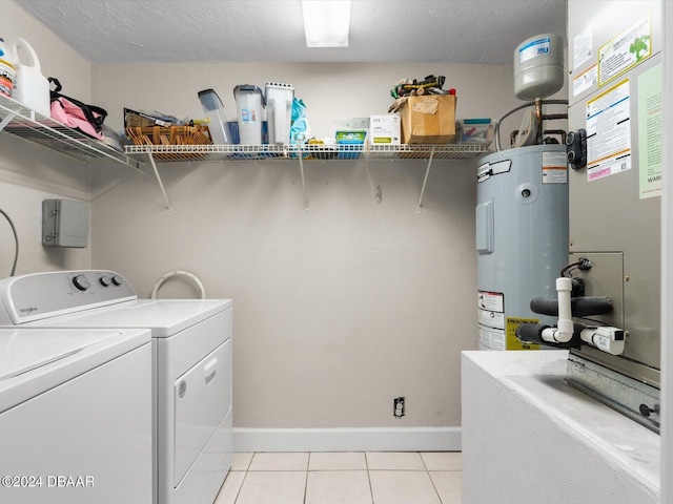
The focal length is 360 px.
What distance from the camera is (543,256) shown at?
1743mm

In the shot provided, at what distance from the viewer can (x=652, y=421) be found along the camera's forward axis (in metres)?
0.70

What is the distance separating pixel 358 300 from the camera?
2.36 meters

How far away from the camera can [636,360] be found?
2.52 feet

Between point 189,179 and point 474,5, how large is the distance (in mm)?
1893

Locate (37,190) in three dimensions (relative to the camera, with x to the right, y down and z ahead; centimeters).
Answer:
(-158, -33, 193)

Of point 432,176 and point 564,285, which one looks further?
point 432,176

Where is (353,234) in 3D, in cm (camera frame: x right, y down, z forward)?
(11, -11, 237)

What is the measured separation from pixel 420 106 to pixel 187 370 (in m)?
1.68

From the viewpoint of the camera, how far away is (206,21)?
1959 mm

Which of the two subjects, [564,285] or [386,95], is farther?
[386,95]

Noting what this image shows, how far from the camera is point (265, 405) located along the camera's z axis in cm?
233

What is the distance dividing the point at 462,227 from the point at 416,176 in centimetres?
44

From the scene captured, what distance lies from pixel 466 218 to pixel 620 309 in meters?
1.60

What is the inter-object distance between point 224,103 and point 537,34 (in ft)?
6.31

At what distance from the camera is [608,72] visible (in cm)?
86

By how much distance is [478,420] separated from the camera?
106 centimetres

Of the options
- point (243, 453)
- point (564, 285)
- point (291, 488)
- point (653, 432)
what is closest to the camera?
point (653, 432)

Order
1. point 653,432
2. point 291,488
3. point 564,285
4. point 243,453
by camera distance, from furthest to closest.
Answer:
point 243,453
point 291,488
point 564,285
point 653,432

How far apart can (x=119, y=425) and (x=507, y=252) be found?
1745mm

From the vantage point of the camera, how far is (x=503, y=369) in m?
1.05

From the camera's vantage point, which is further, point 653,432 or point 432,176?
point 432,176

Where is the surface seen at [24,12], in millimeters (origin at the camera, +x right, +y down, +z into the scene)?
(-1585, -1221, 1853)
